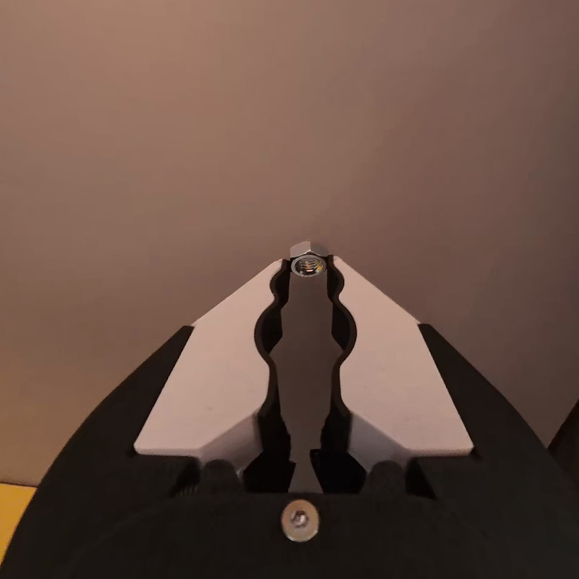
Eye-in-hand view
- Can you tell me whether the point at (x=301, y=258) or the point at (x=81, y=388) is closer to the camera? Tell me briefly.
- Looks like the point at (x=301, y=258).
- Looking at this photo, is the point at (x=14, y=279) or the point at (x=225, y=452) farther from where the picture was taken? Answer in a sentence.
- The point at (x=14, y=279), it's more distant.
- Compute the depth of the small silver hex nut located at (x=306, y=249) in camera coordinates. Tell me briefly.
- Estimated at 14.5 centimeters.
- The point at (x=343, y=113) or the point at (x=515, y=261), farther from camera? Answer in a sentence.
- It's the point at (x=515, y=261).
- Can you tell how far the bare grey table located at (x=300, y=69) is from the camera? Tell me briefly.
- 15.1 centimeters from the camera.
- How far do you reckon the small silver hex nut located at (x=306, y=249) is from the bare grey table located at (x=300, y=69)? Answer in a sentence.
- I'd say 8.3 centimeters.
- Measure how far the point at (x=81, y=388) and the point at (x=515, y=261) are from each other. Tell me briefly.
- Somewhere around 25.8 centimeters.
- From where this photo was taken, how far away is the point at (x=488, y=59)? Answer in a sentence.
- It's roughly 15.8 centimeters from the lens.
